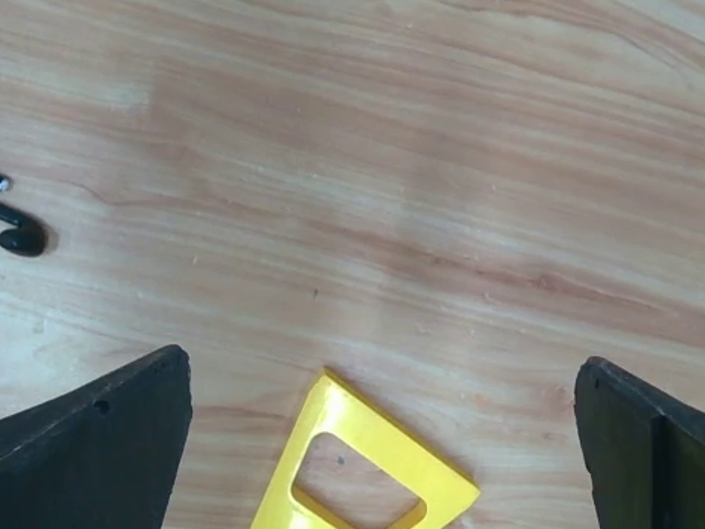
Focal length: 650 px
Prompt: Let me know the depth of the point at (672, 12). Give it in cm.
Response: Estimated at 30.5 cm.

Prompt: I want the one farther from the camera, the point at (611, 423) or the point at (580, 358).
Response: Probably the point at (580, 358).

Prompt: camera to the point at (573, 119) distance pls
Give it in cm.
Response: 30.5 cm.

Prompt: So how far away from us is the point at (75, 170) in this picture (cm)?
Response: The point at (75, 170) sits about 29.1 cm away.

Prompt: Please verify whether the lens is less than 80 cm from the point at (552, 484). Write 1 for yes and 0 for no.
Response: 1

